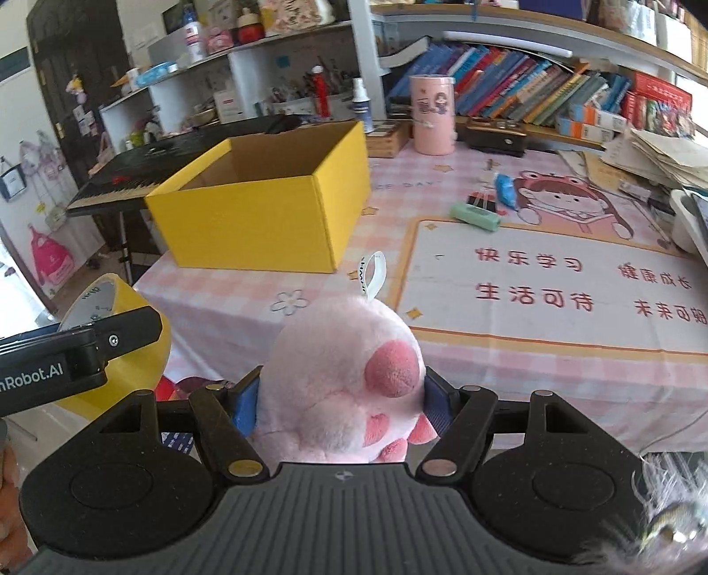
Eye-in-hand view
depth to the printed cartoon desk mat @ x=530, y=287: 31 cm.
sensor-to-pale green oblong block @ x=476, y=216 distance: 39 cm.
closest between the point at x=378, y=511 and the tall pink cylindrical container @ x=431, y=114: The point at x=378, y=511.
